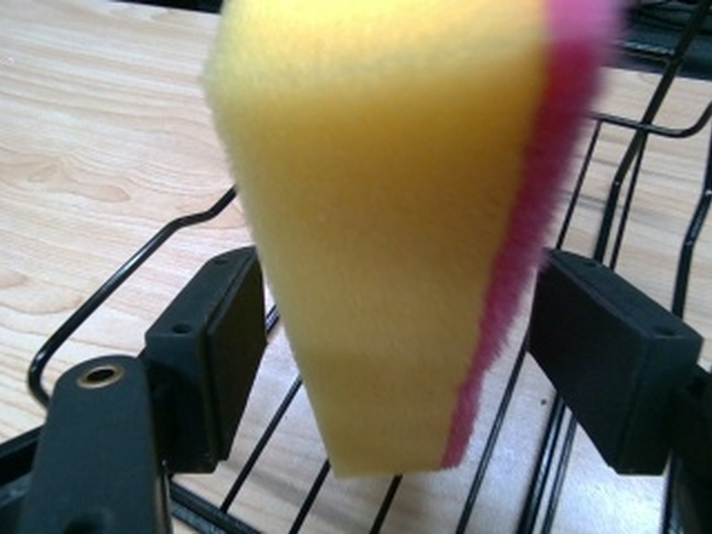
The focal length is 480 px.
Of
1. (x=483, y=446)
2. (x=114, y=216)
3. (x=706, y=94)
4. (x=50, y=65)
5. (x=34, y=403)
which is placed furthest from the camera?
(x=50, y=65)

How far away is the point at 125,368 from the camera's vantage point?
0.068 meters

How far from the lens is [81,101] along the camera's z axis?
11.67 inches

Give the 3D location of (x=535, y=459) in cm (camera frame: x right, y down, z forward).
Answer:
(5.6, 6.0, 15.0)

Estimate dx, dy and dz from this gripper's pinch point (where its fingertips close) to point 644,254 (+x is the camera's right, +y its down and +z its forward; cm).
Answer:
(10.8, -1.4, 8.2)

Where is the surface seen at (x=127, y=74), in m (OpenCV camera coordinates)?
(-0.147, -0.124, 0.311)

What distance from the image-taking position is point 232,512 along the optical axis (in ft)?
0.485

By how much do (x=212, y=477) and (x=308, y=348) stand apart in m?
0.114

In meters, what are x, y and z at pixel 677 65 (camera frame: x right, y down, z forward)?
(0.115, -0.072, 0.171)

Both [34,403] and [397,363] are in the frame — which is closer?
[397,363]

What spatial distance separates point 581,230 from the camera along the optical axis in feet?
0.670

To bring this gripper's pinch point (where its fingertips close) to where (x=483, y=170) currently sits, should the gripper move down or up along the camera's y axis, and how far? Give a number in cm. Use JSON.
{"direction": "up", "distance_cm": 1.7}

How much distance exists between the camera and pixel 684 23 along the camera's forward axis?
1.501 meters

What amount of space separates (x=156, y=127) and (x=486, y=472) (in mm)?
243

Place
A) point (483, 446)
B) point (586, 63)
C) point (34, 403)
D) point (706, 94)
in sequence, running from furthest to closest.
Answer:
1. point (706, 94)
2. point (34, 403)
3. point (483, 446)
4. point (586, 63)

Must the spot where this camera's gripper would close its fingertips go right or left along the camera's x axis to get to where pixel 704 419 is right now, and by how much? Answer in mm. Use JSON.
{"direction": "right", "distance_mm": 39}

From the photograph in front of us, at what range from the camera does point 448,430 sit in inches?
3.58

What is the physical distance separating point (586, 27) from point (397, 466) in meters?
0.099

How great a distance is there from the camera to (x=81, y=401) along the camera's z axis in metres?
0.061

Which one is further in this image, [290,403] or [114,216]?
[114,216]

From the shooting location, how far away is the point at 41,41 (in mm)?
350

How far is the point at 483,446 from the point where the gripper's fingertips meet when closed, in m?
0.072

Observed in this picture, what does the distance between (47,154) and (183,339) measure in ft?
0.832

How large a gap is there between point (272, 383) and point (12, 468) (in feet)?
0.363

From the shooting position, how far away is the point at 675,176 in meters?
0.219

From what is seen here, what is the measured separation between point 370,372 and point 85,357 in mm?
158
